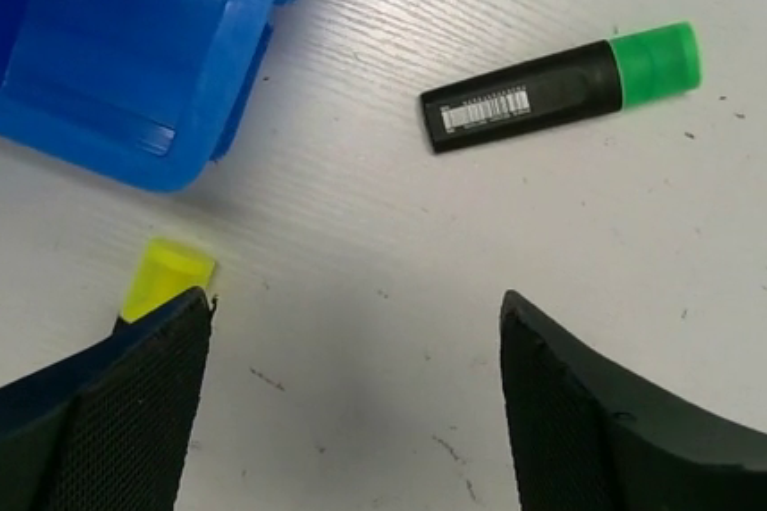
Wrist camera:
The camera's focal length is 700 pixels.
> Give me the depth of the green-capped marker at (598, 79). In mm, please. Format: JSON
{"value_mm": 257}
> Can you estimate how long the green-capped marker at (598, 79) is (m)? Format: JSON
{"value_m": 0.10}
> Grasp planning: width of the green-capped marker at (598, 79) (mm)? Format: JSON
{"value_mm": 24}
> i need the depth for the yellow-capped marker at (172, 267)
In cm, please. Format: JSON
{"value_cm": 26}
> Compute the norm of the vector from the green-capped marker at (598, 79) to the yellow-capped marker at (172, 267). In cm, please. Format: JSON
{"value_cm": 17}
